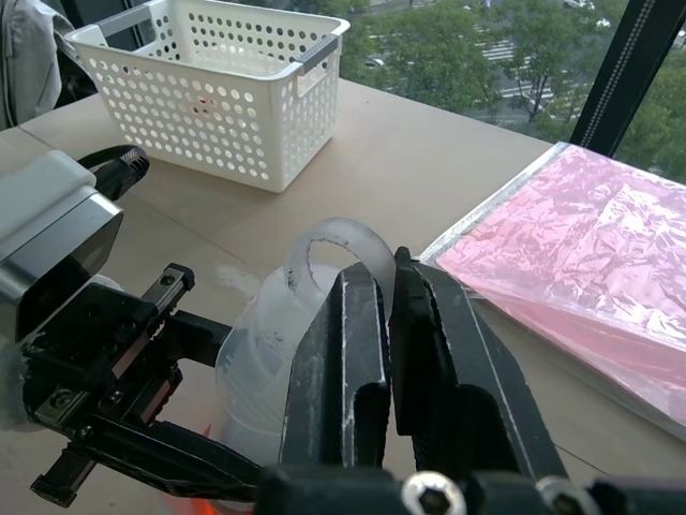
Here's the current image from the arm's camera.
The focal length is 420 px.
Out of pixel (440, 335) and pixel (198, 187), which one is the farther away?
pixel (198, 187)
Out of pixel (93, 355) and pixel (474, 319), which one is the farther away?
pixel (93, 355)
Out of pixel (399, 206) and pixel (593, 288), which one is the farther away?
pixel (399, 206)
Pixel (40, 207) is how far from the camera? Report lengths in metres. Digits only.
0.11
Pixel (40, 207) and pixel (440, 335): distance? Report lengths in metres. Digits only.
0.11
